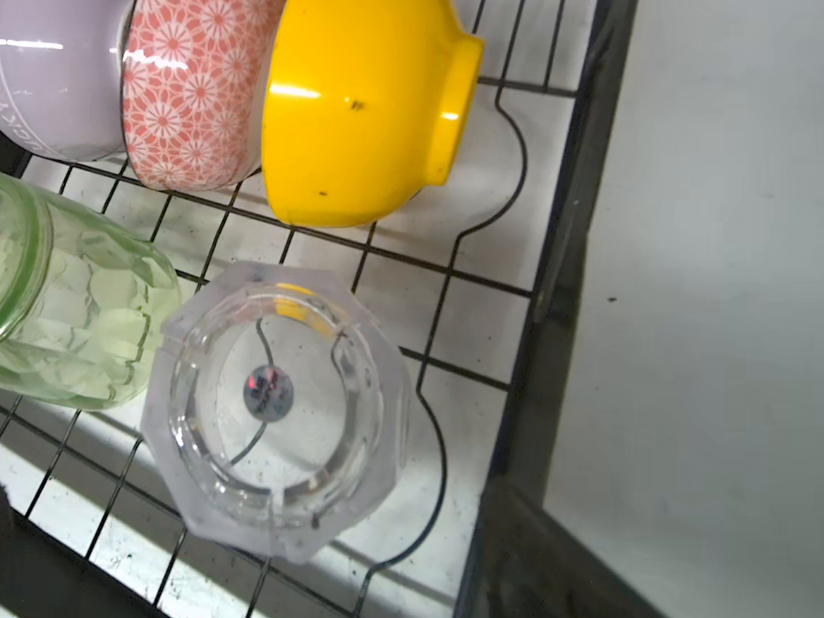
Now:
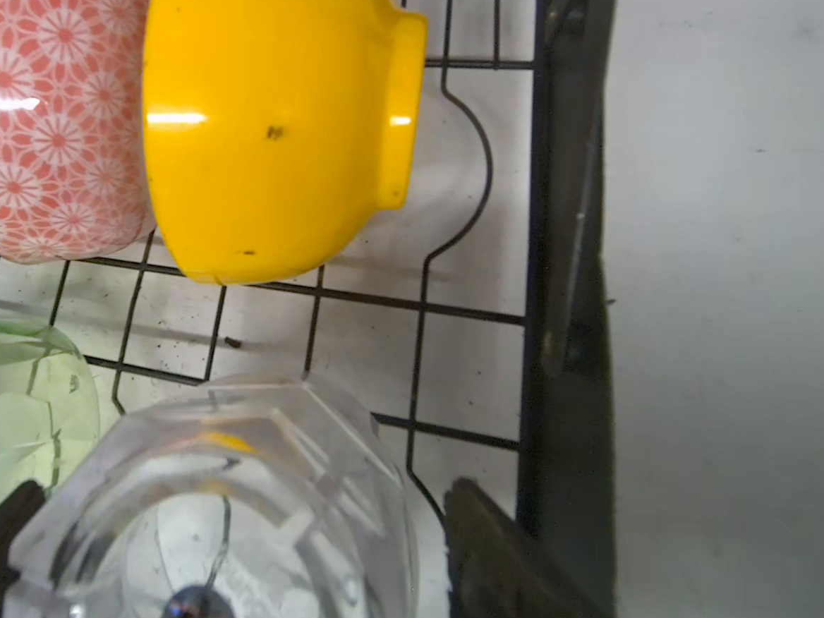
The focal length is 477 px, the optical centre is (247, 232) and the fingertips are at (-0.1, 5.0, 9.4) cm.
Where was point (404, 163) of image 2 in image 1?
[449, 149]
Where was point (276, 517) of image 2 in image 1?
[327, 335]
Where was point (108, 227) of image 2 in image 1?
[217, 165]
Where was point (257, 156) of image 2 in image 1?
[341, 120]
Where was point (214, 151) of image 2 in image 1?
[313, 113]
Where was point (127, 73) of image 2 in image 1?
[254, 52]
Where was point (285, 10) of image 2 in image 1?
[378, 22]
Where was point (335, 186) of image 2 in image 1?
[395, 159]
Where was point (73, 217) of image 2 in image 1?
[196, 151]
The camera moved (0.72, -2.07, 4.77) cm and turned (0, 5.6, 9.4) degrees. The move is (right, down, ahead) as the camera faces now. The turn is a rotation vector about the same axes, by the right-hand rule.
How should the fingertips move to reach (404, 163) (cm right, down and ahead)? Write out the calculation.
In image 1: (449, 149)
Lens distortion: small
With the camera's turn undone = (449, 149) rotated by (0, -5.6, -9.4) degrees = (381, 125)
Shift in y = 125 - 163 = -38 px
Pixels from centre = 125 - 232 = -107 px
Depth = (focal length · move down - pixels from centre · move ahead) / shift = (477 · (-2.07) - (-107) · 4.77) / (-38) = (-987.39 - (-510.39)) / (-38) = -477 / (-38) = 12.6 cm
Right of the camera = (x - centre x) · depth / focal length = (404 - 247) · 12.6 / 477 = 4.1 cm
Down from the camera = (y - centre y) · depth / focal length = (163 - 232) · 12.6 / 477 = -1.8 cm
Offset = (right, down, depth) - fingertips = (4.1, -1.8, 12.6) - (-0.1, 5.0, 9.4) = (4.2, -6.8, 3.2) cm
Is that point where the fingertips would close? no
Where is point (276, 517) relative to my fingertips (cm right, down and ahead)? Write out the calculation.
In image 1: (327, 335)
Lens distortion: small
With the camera's turn undone = (327, 335) rotated by (0, -5.6, -9.4) degrees = (295, 323)
Shift in y = 323 - 517 = -194 px
Pixels from centre = 323 - 232 = 91 px
Depth = (focal length · move down - pixels from centre · move ahead) / shift = (477 · (-2.07) - 91 · 4.77) / (-194) = (-987.39 - 434.07) / (-194) = -1421.46 / (-194) = 7.3 cm
Right of the camera ≈ 0.4 cm
Down from the camera ≈ 4.1 cm
Offset = (right, down, depth) - fingertips = (0.4, 4.1, 7.3) - (-0.1, 5.0, 9.4) = (0.5, -0.9, -2.1) cm
Is that point where the fingertips would close? maybe
